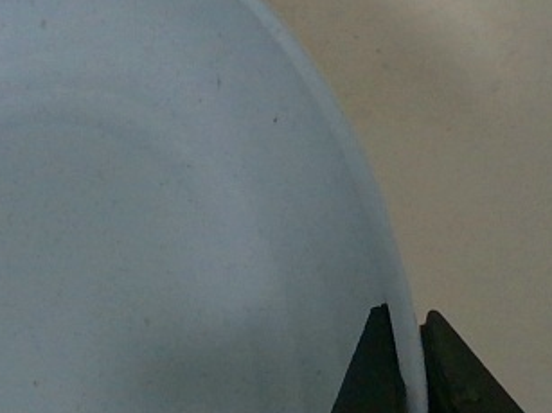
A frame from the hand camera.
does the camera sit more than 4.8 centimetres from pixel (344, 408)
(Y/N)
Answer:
Y
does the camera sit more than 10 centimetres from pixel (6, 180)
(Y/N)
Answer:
Y
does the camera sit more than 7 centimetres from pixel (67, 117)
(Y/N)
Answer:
Y
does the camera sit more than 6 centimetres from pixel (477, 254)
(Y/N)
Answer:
Y
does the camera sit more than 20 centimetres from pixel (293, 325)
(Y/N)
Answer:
N
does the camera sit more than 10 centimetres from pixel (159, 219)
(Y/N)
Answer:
Y
